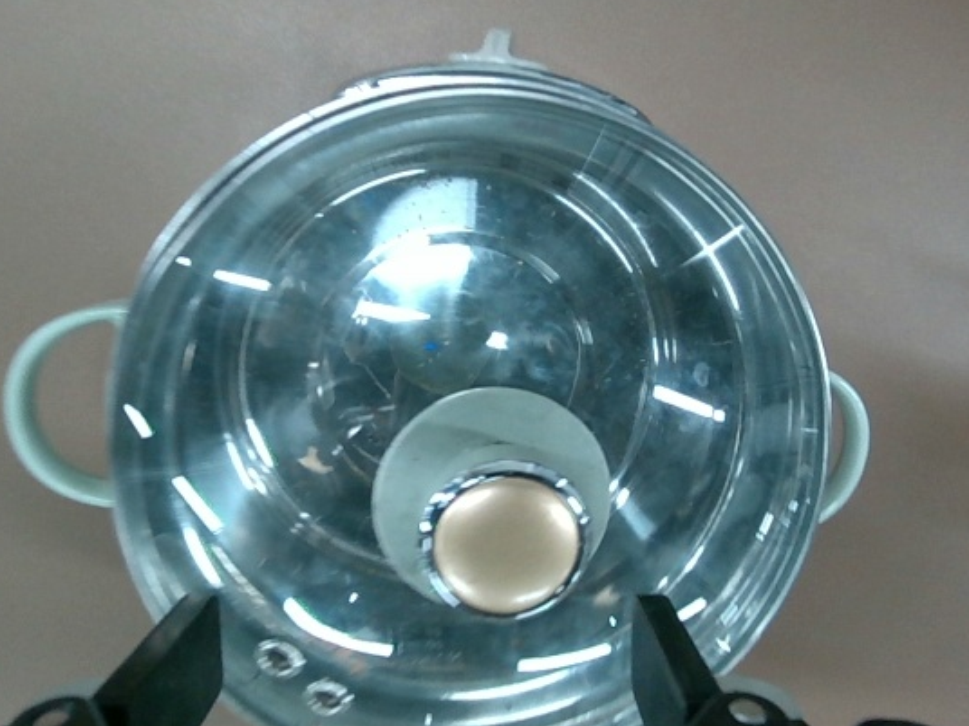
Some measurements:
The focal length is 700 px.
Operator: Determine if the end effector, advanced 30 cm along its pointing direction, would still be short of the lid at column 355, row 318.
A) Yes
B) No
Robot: B)
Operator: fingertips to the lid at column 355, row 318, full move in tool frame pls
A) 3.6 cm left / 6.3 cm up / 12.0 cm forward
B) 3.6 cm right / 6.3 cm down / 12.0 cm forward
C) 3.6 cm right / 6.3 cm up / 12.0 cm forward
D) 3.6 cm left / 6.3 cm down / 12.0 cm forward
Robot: A)
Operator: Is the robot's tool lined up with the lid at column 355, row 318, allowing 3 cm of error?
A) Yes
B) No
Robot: B)
